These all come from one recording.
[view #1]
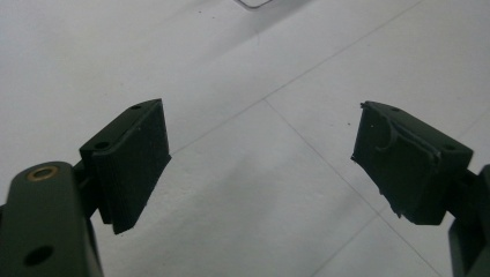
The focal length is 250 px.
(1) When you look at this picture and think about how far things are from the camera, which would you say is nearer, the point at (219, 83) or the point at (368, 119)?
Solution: The point at (368, 119) is nearer the lens.
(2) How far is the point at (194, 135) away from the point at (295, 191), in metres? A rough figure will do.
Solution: ~0.07 m
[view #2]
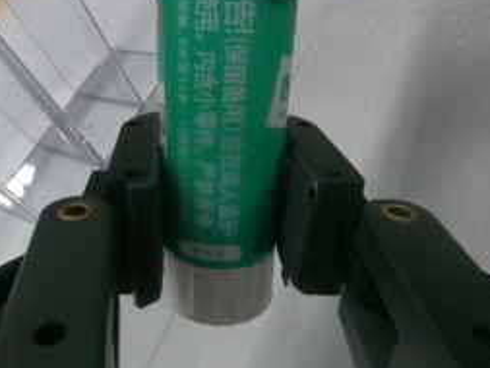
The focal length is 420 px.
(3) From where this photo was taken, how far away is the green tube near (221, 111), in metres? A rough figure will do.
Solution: About 0.08 m from the camera.
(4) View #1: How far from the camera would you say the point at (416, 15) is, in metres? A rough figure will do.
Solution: About 0.20 m from the camera.
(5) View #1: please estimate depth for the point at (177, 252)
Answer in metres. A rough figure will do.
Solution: Roughly 0.12 m.
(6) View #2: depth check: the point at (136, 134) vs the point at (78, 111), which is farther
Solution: Probably the point at (78, 111).
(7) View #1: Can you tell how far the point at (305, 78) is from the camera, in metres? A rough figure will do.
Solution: 0.17 m from the camera.
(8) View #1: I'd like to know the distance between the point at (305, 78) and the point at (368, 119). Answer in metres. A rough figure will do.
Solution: About 0.08 m, straight-line.
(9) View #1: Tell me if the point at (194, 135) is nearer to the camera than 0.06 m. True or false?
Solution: false
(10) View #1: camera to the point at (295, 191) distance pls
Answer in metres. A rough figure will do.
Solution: Roughly 0.13 m.
